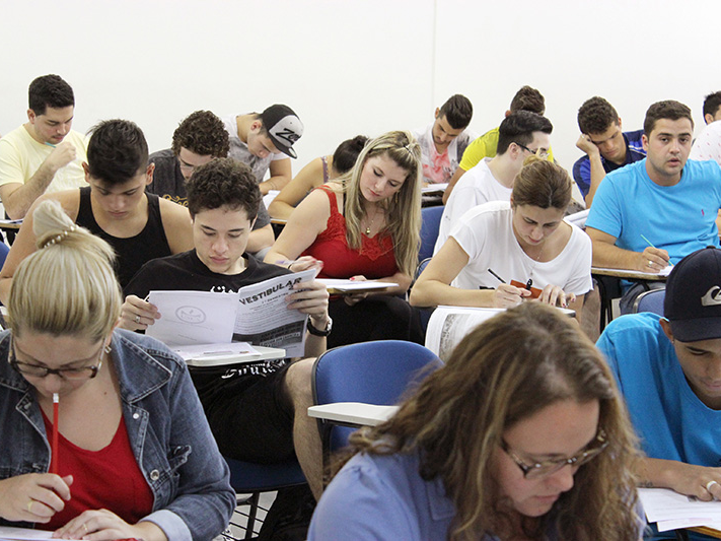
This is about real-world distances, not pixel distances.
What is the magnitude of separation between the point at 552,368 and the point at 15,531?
82 centimetres

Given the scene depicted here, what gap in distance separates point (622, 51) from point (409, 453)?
7.78m

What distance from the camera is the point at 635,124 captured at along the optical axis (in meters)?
8.09

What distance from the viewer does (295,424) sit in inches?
82.4

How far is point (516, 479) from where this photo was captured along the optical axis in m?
0.96

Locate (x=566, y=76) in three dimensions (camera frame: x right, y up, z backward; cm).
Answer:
(195, 184, -790)

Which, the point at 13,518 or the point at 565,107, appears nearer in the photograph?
the point at 13,518

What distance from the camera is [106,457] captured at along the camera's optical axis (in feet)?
4.51

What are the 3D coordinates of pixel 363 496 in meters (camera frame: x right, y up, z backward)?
(0.00, -0.26, -0.96)

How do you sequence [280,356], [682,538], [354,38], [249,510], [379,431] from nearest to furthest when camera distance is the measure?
[379,431] → [682,538] → [280,356] → [249,510] → [354,38]

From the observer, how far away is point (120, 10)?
5990 millimetres

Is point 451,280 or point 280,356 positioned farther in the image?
point 451,280

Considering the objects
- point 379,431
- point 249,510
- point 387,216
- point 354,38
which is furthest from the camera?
point 354,38

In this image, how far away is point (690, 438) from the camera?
5.61 ft

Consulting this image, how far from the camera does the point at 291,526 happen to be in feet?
6.58

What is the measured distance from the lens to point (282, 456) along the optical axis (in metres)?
2.16

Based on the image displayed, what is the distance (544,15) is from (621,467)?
289 inches

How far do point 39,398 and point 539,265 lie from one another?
2.02m

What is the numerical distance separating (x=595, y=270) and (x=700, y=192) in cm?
82

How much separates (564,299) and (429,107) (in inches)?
196

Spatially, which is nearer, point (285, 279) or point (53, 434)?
point (53, 434)

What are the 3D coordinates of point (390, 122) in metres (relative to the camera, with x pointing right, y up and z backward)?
(0.27, 1.30, -7.29)

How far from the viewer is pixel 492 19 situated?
7.66m
